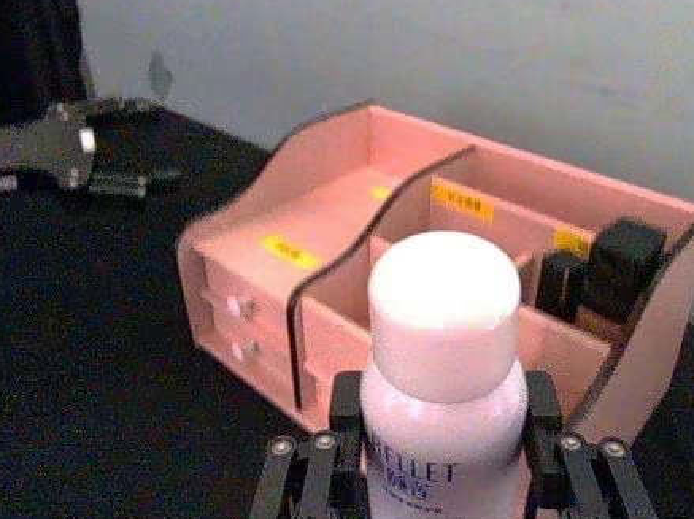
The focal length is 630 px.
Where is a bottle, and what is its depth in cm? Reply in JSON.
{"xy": [443, 381], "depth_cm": 13.0}
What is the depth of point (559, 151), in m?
0.519
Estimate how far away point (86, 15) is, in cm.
95.8
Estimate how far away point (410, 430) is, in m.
0.136
